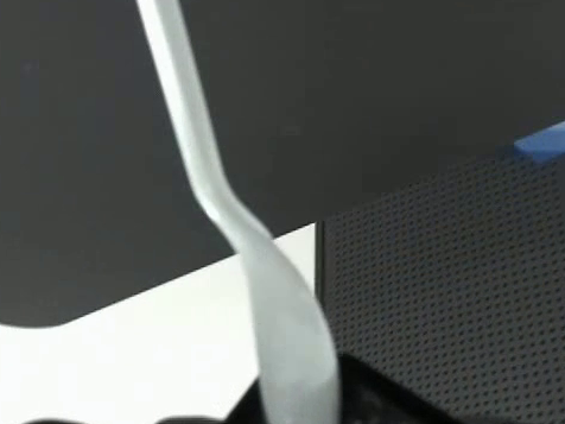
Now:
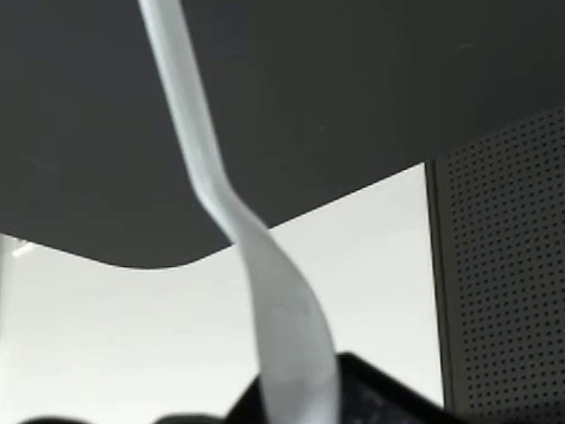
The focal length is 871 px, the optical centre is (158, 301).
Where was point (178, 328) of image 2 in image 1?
[74, 404]
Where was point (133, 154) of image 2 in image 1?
out of view
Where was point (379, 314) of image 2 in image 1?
hidden
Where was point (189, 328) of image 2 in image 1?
[84, 404]
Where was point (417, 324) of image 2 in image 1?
hidden
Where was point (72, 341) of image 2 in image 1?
out of view
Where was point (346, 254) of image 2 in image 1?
[237, 342]
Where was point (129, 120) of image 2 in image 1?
out of view
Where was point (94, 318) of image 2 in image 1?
out of view
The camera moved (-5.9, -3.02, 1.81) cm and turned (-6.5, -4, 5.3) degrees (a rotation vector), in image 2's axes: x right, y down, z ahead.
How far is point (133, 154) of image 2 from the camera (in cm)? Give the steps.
Match in image 1: out of view, so can't triangulate
Estimated depth ~ 53.3 cm
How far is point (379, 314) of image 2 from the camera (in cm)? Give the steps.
Match in image 1: hidden, so can't triangulate
Estimated depth ~ 106.5 cm
